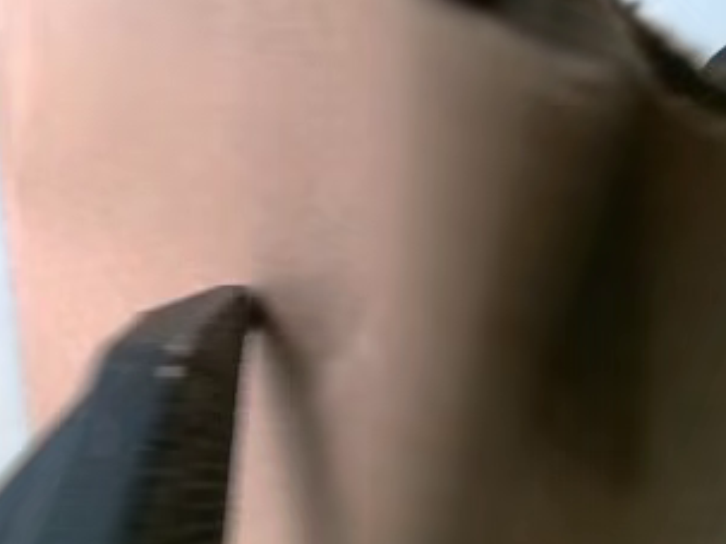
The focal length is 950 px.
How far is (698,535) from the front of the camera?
0.071 meters

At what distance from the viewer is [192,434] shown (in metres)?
0.074

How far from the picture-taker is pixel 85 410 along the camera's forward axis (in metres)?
0.073

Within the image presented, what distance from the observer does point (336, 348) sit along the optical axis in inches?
3.42

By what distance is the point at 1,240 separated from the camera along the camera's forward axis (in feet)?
0.674

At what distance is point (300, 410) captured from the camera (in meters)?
0.093
